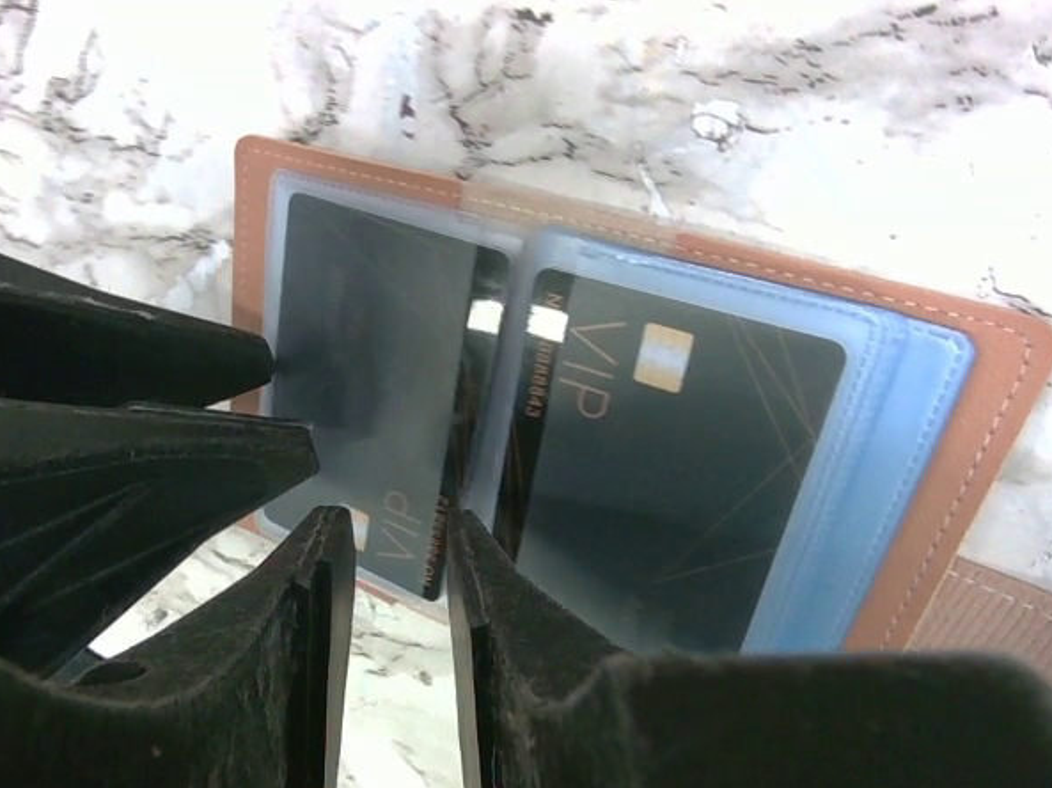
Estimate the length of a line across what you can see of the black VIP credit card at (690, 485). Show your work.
Physical size ~ 5.1 cm
Edges: (511, 438), (789, 511)
Size in the image = sqrt((789 - 511)**2 + (511 - 438)**2) = 287 px
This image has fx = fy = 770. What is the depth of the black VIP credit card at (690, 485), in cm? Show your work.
Depth = focal length * physical size / size in the image = 770 * 5.1 / 287 = 13.7 cm
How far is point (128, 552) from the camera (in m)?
0.149
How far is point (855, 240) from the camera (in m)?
0.123
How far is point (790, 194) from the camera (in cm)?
12.6
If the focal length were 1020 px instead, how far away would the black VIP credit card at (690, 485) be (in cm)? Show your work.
Depth = focal length * physical size / size in the image = 1020 * 5.1 / 287 = 18.1 cm
